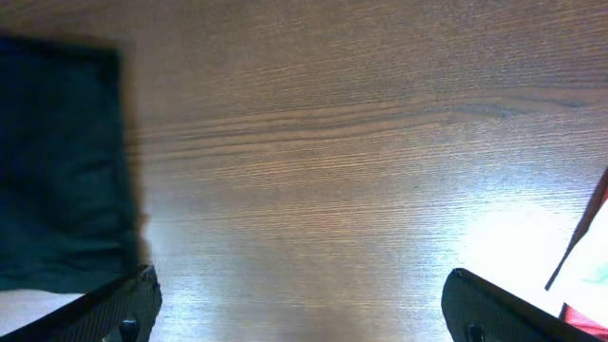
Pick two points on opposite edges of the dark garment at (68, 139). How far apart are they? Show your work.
True size ~ 30.2 cm
Edge pixels: (68, 46), (68, 292)
Size in the image = 292 - 46 = 246 px
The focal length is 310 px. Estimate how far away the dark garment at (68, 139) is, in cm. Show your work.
Depth = focal length * true size / size in the image = 310 * 30.2 / 246 = 38.1 cm
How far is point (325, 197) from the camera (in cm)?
30.3
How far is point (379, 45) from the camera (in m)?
0.264
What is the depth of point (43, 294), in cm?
41.6
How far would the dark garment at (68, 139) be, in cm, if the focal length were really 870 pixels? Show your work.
Depth = focal length * true size / size in the image = 870 * 30.2 / 246 = 106.8 cm
